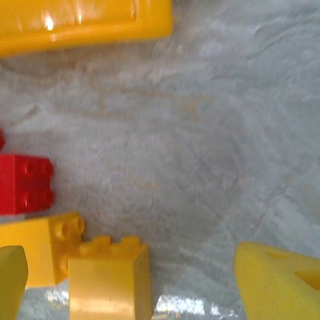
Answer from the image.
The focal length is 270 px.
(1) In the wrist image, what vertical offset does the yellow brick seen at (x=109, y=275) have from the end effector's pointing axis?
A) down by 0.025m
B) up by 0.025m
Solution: A) down by 0.025m
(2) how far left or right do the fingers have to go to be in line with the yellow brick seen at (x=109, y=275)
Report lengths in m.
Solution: left by 0.009m
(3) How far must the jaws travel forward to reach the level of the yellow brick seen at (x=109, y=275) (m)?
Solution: 0.014m
